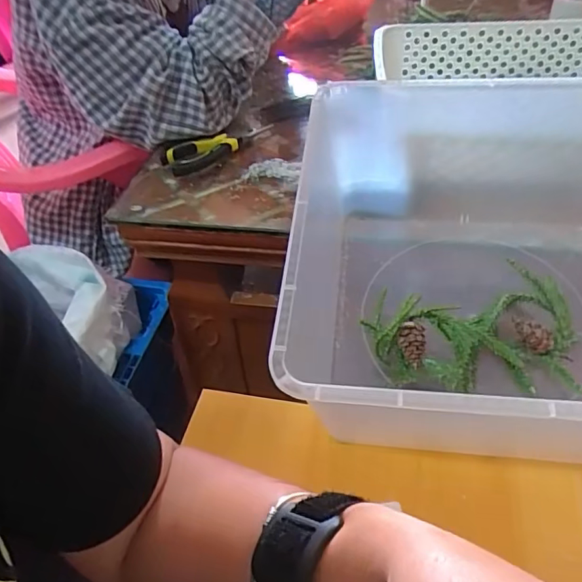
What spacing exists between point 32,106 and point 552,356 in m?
0.870

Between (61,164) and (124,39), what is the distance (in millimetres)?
285

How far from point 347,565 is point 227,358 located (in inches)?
23.24

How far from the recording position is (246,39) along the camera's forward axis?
666 millimetres

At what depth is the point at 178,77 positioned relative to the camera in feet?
2.198

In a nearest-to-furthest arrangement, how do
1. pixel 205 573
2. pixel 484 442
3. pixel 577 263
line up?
1. pixel 205 573
2. pixel 484 442
3. pixel 577 263

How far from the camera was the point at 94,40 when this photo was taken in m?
0.638

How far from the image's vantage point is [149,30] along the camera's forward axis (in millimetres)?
657

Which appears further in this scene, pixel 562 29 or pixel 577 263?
pixel 562 29

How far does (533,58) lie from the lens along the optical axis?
2.229 feet

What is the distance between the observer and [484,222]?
536 mm

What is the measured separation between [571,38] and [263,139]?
41.3cm

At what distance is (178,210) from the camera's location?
1.937ft

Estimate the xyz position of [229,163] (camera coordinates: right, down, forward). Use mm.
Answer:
(-81, -168, 677)

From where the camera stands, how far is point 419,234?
1.730ft

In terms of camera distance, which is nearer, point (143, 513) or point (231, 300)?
point (143, 513)

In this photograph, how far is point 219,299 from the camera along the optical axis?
68.4 centimetres

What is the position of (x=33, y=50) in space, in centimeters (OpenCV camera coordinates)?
(-35.6, -33.2, 70.9)

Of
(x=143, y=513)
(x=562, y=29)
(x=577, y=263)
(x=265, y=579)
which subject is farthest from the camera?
(x=562, y=29)

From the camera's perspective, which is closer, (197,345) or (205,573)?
(205,573)

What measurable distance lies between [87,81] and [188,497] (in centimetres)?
58.4

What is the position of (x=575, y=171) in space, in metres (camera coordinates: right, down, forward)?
(0.269, -0.113, 0.485)

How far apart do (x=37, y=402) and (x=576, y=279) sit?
46.0cm
